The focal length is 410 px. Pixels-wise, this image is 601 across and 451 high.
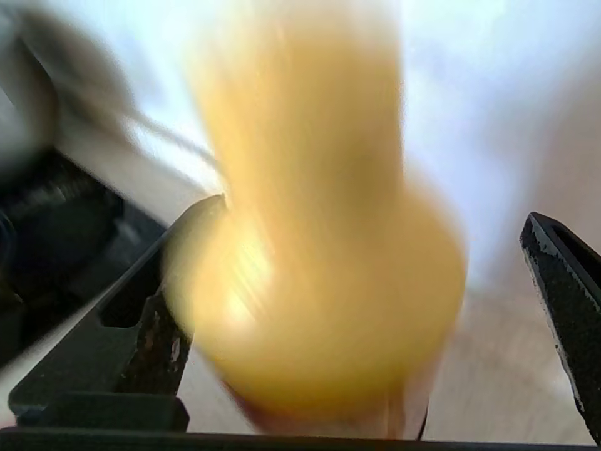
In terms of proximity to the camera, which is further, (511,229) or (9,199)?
(9,199)

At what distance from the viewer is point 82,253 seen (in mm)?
412

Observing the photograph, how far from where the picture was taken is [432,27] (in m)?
0.196

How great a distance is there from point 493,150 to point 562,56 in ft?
0.184

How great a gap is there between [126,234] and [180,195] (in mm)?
64

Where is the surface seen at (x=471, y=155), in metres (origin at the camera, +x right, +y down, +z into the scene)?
(0.096, -0.040, 0.221)

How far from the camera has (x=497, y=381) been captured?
257 millimetres

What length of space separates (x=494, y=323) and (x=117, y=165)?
0.409 meters

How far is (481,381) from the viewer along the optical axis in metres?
0.259

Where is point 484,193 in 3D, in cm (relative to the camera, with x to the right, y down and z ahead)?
(10.7, -1.8, 22.8)

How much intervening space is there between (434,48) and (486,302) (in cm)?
17.1

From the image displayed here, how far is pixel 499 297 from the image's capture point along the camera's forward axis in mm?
262

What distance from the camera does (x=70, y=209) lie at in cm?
42.2

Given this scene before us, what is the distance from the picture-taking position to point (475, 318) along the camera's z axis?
0.283 metres

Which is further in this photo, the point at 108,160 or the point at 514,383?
the point at 108,160

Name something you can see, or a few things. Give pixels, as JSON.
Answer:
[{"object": "yellow bottle", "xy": [317, 250]}]

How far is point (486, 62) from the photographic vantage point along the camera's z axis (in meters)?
0.189

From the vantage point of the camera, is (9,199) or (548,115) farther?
(9,199)
